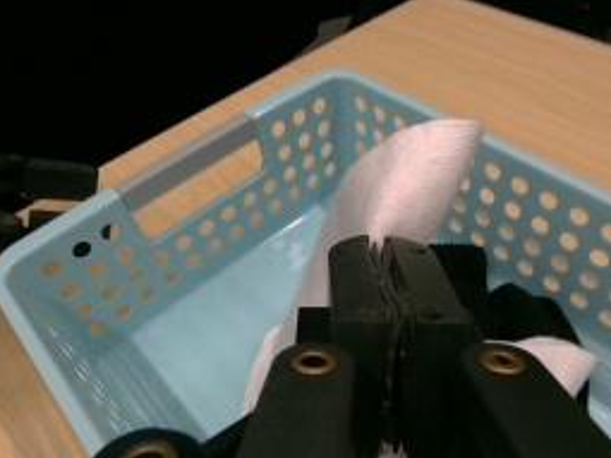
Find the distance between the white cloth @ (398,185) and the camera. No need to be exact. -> Approx. 0.13m
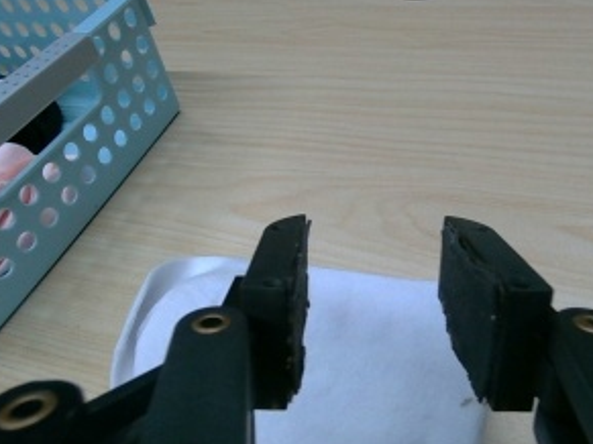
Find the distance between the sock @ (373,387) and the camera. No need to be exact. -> Approx. 0.16m
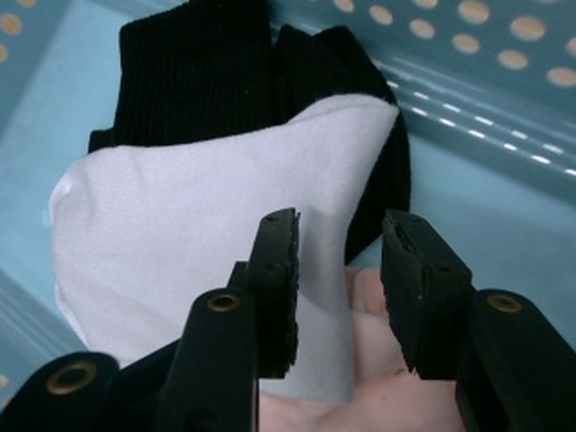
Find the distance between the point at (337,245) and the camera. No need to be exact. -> Approx. 0.10m
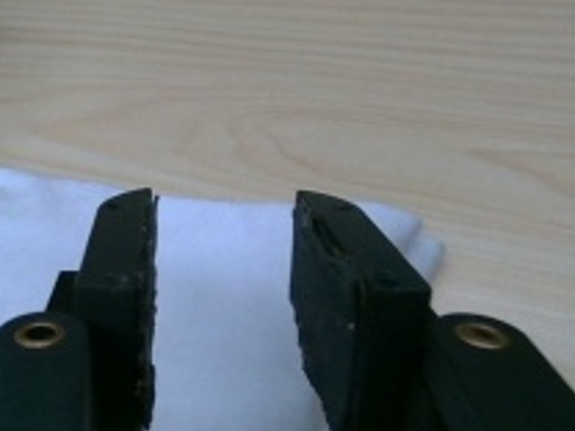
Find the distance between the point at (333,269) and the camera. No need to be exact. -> Approx. 0.09m
